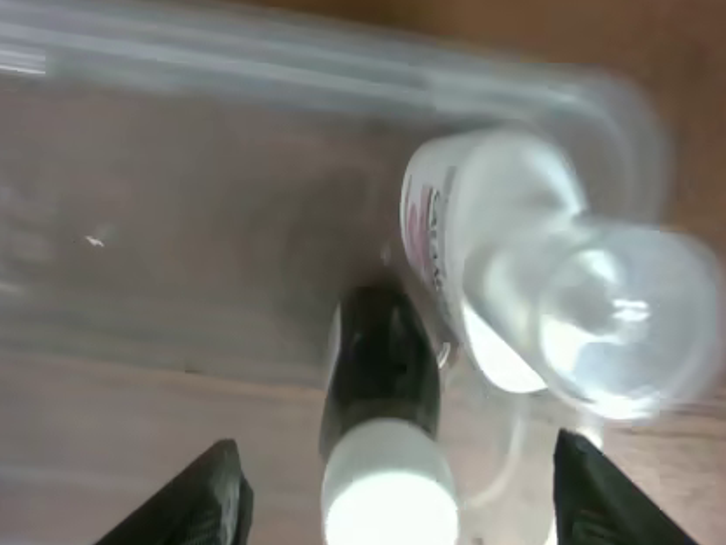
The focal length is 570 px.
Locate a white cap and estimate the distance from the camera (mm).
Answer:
(391, 514), 121 mm

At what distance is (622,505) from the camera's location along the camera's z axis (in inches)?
2.73

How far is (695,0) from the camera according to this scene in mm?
211

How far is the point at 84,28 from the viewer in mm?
210

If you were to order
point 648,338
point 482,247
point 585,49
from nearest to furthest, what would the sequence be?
point 648,338 < point 482,247 < point 585,49

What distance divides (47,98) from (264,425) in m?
0.15

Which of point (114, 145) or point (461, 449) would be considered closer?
point (114, 145)

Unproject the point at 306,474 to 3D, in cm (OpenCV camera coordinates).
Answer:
(-2.4, 8.7, 24.7)

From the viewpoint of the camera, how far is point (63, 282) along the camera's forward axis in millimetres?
229

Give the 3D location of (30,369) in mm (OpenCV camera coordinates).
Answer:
(-137, 40, 236)

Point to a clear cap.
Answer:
(494, 248)

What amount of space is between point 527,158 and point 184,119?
145 mm

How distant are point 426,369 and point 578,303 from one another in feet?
0.26

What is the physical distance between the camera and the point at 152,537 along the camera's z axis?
0.209 feet

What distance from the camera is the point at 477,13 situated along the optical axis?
0.21m

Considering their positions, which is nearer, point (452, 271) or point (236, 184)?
point (452, 271)

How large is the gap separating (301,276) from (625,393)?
0.16 meters

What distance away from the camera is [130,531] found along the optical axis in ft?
0.21

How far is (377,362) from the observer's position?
159mm
